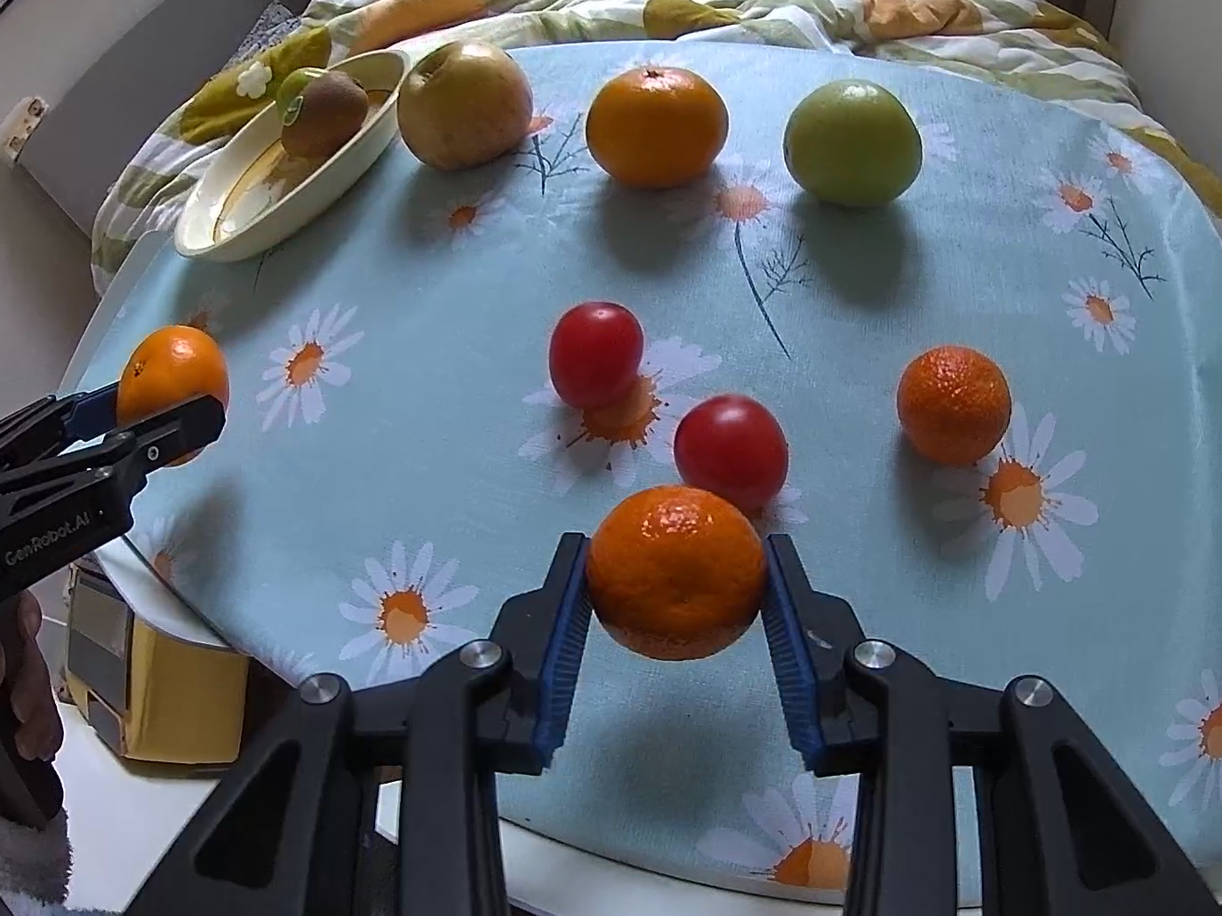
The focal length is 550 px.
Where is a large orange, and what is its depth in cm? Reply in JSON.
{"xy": [677, 578], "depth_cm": 9.7}
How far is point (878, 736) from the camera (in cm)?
6.1
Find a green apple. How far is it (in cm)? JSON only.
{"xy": [850, 138], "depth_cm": 17.3}
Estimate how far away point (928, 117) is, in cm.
23.6
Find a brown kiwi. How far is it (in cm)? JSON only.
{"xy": [326, 114], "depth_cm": 25.2}
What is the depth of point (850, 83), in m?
0.176
